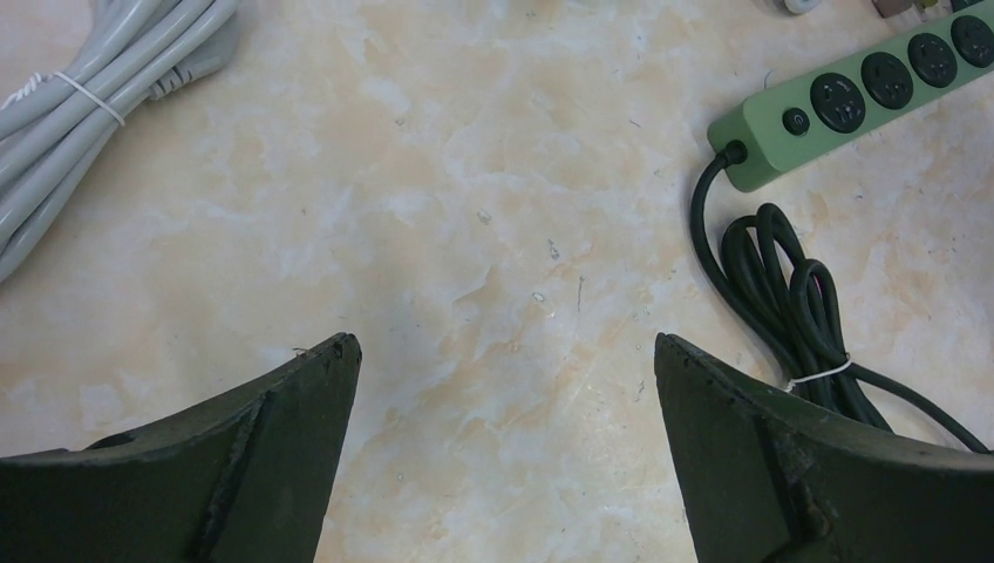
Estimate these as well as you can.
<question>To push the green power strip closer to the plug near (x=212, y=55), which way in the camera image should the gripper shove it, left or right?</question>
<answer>Left.</answer>
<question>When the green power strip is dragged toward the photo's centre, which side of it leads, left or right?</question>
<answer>Left.</answer>
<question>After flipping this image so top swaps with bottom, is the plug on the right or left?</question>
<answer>Left.</answer>
